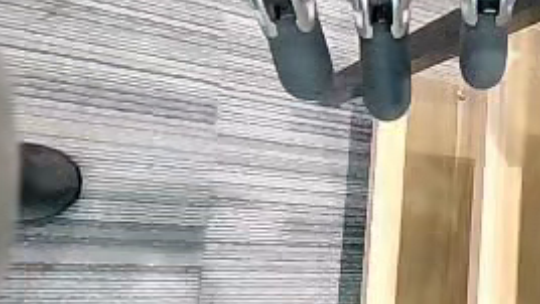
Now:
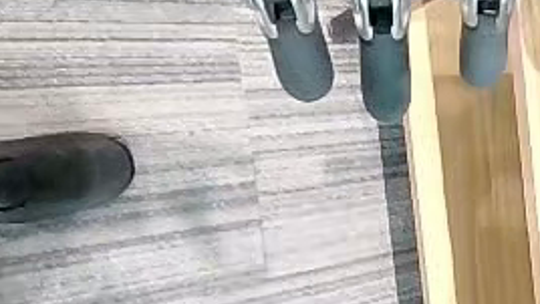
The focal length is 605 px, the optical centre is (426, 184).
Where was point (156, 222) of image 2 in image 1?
[89, 251]
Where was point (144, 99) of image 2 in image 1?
[109, 124]
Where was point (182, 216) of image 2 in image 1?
[118, 249]
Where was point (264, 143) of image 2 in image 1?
[224, 190]
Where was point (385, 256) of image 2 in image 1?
out of view
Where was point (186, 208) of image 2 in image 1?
[125, 242]
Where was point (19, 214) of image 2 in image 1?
out of view
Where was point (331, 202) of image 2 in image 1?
[280, 263]
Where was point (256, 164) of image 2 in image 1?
[211, 209]
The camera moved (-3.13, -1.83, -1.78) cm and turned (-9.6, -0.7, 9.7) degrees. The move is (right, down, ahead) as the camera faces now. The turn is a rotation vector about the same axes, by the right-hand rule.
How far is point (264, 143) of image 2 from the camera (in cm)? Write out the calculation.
Match in image 1: (224, 190)
Lens distortion: small
With the camera's turn undone = (224, 190) rotated by (9.6, 0.7, -9.7) degrees = (226, 122)
Parallax in x = 226 − 264 = -38 px
Pixels from centre = 226 − 426 = -200 px
Depth = (focal length × move right − pixels from centre × move ahead) ÷ parallax = (605 × (-3.13) − (-200) × (-1.78)) ÷ (-38) = (-1893.65 − 356) ÷ (-38) = -2249.65 ÷ (-38) = 59.2 cm
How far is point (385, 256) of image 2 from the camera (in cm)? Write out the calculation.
Match in image 1: out of view, so can't triangulate
Estimated depth ≈ 66.6 cm
